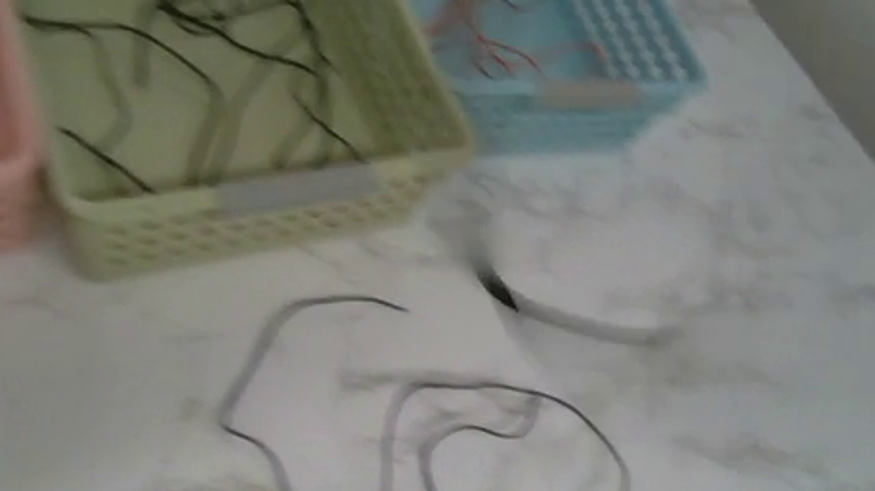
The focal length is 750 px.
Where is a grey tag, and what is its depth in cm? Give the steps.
Position in the image: (342, 182)
Endpoints: (221, 201), (376, 177)
Span in pixels = sqrt((376 - 221)^2 + (201 - 177)^2) = 157 px
Actual span ≈ 7.7 cm
Depth = focal length * actual span / span in pixels = 750 * 7.7 / 157 = 36.8 cm
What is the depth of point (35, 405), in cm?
35.1
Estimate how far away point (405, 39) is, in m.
0.425
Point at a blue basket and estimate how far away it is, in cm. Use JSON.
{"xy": [572, 96], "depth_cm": 44.2}
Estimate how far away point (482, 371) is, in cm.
43.5
